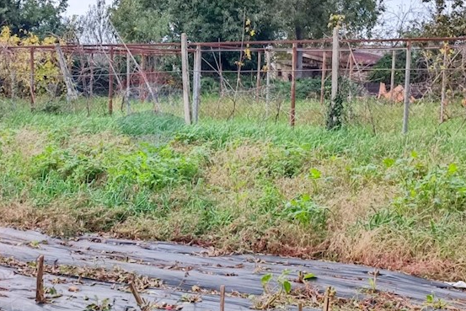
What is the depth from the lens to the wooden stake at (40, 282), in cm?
457.8
